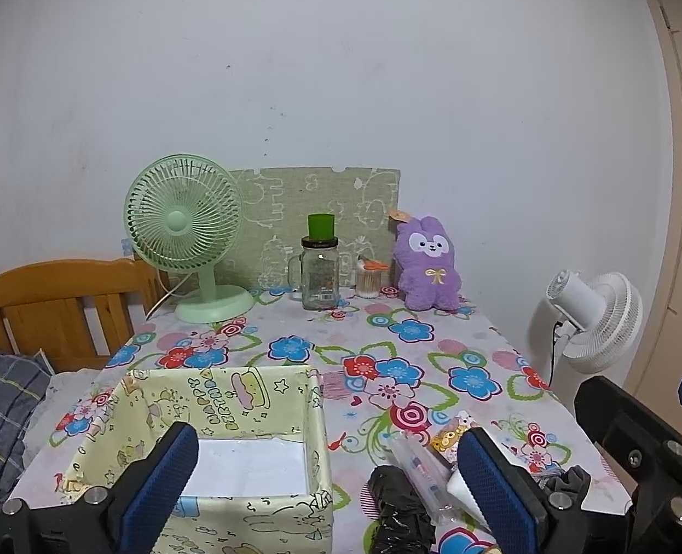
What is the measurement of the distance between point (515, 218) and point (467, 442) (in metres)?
0.847

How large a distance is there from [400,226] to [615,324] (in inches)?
22.96

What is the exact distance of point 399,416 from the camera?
0.377 meters

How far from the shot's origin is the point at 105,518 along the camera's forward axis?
4.9 centimetres

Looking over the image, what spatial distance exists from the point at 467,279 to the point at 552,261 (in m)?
0.290

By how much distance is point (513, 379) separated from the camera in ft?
1.471

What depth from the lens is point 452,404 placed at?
0.396 m

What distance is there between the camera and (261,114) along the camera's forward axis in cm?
68.6

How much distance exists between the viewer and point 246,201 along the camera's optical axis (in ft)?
2.443

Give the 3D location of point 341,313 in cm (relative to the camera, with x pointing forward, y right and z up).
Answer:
(66.4, 0.2, -7.3)

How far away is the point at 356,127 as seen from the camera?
714 millimetres

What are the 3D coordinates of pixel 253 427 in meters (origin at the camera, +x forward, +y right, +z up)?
(0.311, -0.090, -0.152)

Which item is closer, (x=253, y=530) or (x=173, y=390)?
(x=253, y=530)

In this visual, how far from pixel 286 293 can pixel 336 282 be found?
0.511ft

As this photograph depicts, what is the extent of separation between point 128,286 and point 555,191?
1158 mm

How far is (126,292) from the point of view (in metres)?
0.733

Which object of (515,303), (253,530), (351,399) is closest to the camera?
(253,530)

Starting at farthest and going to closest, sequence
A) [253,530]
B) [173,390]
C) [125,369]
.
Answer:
[125,369], [173,390], [253,530]

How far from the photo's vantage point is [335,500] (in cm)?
26.1

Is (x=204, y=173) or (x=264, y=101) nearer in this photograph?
(x=204, y=173)

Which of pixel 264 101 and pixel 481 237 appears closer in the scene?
pixel 264 101

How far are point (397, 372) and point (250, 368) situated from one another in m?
0.245

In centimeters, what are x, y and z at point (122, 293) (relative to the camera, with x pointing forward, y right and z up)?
(75.1, -56.9, -2.3)
